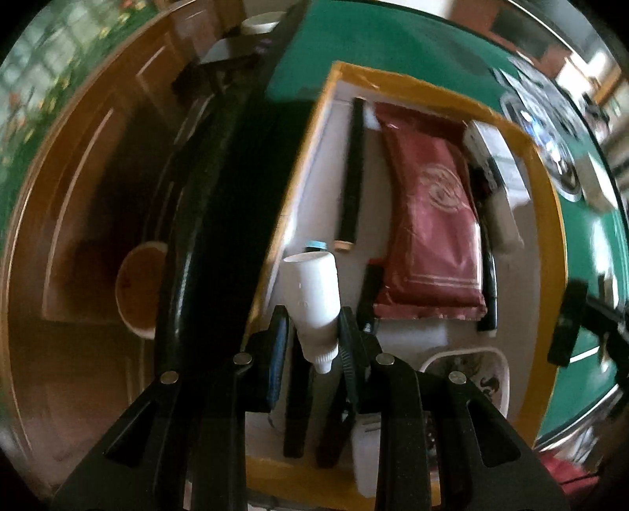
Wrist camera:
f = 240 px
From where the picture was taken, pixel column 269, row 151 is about 0.187 m away.
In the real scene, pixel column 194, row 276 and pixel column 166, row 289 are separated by 0.029 m, point to point.
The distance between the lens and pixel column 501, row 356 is 0.108 m.
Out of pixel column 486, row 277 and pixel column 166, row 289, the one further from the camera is pixel column 166, row 289.
